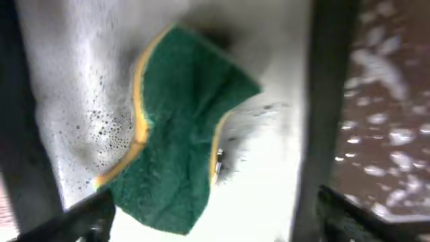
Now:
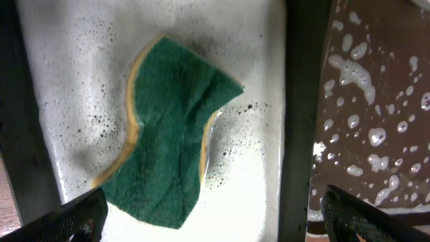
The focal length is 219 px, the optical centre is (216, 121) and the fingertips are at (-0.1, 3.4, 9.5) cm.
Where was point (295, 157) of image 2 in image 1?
[314, 161]
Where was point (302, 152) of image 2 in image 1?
[323, 156]
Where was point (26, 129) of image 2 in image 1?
[23, 126]
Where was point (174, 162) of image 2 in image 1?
[183, 163]
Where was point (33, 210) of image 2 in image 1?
[31, 213]
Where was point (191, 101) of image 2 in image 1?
[203, 98]
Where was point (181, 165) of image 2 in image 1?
[190, 167]
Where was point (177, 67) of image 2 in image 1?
[189, 61]
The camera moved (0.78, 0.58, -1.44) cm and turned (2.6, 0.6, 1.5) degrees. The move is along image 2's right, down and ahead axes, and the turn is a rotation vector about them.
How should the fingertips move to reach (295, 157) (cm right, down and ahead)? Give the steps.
Match in image 1: (314, 161)
Lens distortion: small
Without the rotation = (314, 161) rotated by (-2.6, -0.6, -1.5) degrees = (313, 169)
Shift in x = 313 − 295 = 18 px
Pixels from centre = 313 − 216 = 97 px
Depth = (focal length × move right − pixels from centre × move ahead) ÷ shift = (219 × 0.78 − 97 × (-1.44)) ÷ 18 = (170.82 − (-139.68)) ÷ 18 = 310.5 ÷ 18 = 17.2 cm
Right of the camera = (x − centre x) × depth ÷ focal length = (295 − 216) × 17.2 ÷ 219 = 6.2 cm
Down from the camera = (y − centre y) × depth ÷ focal length = (157 − 121) × 17.2 ÷ 219 = 2.8 cm
Offset = (right, down, depth) − fingertips = (6.2, 2.8, 17.2) − (-0.1, 3.4, 9.5) = (6.3, -0.6, 7.7) cm
If I closed now, would that point be between the fingertips? no
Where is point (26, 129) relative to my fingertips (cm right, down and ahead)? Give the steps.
Match in image 1: (23, 126)
Lens distortion: small
Without the rotation = (23, 126) rotated by (-2.6, -0.6, -1.5) degrees = (19, 141)
Shift in y = 141 − 129 = 12 px
Pixels from centre = 141 − 121 = 20 px
Depth = (focal length × move down − pixels from centre × move ahead) ÷ shift = (219 × 0.58 − 20 × (-1.44)) ÷ 12 = (127.02 − (-28.8)) ÷ 12 = 155.82 ÷ 12 = 13.0 cm
Right of the camera = (x − centre x) × depth ÷ focal length = (26 − 216) × 13.0 ÷ 219 = -11.3 cm
Down from the camera = (y − centre y) × depth ÷ focal length = (129 − 121) × 13.0 ÷ 219 = 0.5 cm
Offset = (right, down, depth) − fingertips = (-11.3, 0.5, 13.0) − (-0.1, 3.4, 9.5) = (-11.2, -2.9, 3.5) cm
If I closed now, would that point be between the fingertips? no
